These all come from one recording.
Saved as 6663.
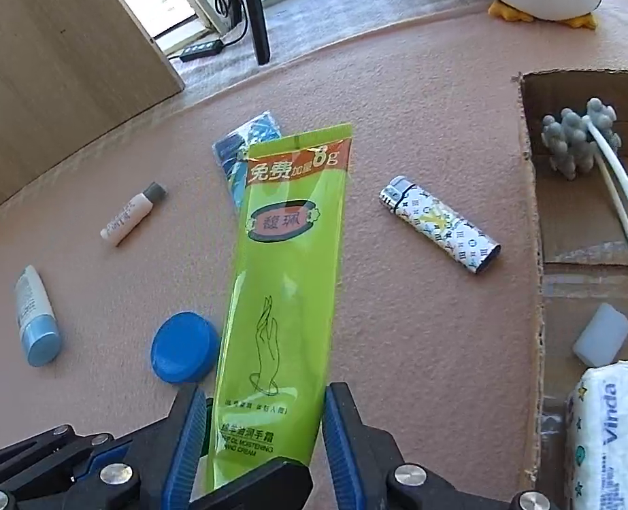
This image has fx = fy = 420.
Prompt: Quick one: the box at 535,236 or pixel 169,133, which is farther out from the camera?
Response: Pixel 169,133.

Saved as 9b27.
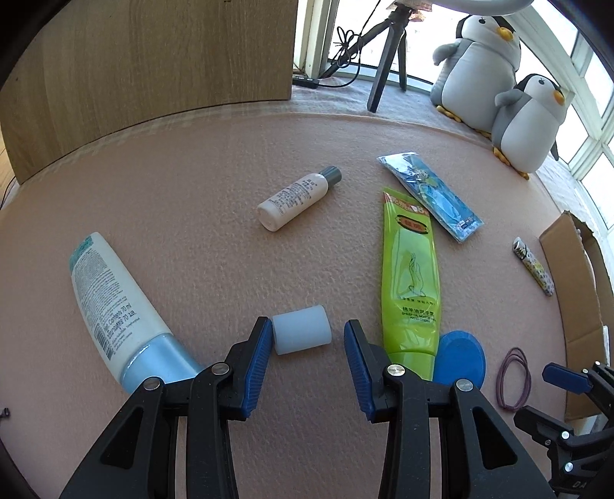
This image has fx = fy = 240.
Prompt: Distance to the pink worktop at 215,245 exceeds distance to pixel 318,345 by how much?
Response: I'd say 2.6 cm.

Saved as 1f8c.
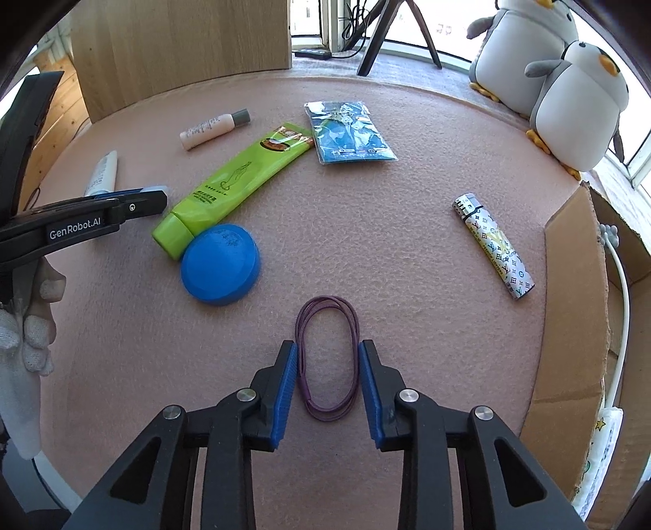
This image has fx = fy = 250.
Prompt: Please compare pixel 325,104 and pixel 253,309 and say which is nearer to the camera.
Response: Pixel 253,309, it seems.

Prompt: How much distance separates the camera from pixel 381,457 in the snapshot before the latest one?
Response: It's 9.5 cm away.

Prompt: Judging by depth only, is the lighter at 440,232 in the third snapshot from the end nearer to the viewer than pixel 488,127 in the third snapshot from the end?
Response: yes

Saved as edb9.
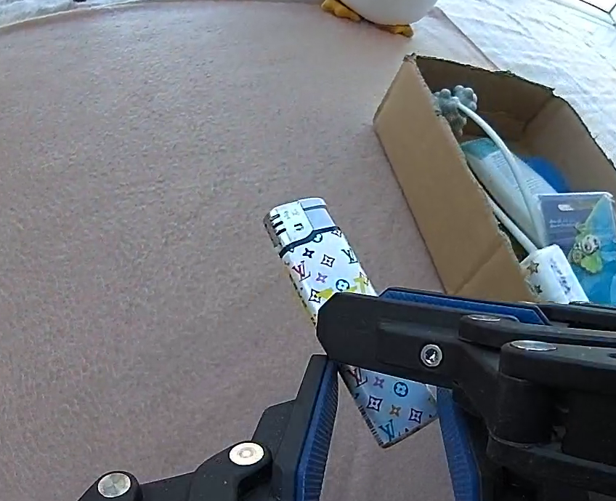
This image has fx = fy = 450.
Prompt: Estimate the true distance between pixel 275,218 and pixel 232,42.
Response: About 25.2 cm apart.

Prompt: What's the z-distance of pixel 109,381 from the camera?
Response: About 17.6 cm from the camera.

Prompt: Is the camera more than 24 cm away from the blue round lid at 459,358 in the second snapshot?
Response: no

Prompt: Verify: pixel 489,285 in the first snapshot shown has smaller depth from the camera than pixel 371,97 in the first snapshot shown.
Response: yes

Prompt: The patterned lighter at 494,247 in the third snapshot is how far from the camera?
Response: About 13.8 cm from the camera.

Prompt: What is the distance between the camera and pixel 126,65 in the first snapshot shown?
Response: About 43.2 cm from the camera.

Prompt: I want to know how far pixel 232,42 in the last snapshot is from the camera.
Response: I'd estimate 33.4 cm.

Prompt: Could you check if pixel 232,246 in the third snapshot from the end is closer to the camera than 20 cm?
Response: yes

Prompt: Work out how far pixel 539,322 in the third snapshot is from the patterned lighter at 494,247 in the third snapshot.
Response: Straight line: 6.3 cm.

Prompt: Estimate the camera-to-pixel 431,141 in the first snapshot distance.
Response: Looks like 27.8 cm.

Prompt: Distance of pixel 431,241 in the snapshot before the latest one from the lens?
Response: 15.1 cm.

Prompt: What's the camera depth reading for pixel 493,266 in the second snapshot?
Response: I'd say 16.9 cm.

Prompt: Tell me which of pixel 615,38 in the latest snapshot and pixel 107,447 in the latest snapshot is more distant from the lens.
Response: Pixel 615,38 in the latest snapshot, I'd say.

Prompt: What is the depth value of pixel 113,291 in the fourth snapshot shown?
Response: Roughly 20.0 cm from the viewpoint.

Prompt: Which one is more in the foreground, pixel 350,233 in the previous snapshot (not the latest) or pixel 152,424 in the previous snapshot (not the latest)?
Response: Pixel 152,424 in the previous snapshot (not the latest) sits closer.

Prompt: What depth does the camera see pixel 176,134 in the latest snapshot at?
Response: Maybe 26.5 cm.

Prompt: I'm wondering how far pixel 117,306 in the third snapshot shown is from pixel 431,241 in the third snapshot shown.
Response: approx 22.7 cm

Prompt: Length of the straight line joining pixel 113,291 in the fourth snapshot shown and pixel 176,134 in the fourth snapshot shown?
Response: About 11.1 cm apart.

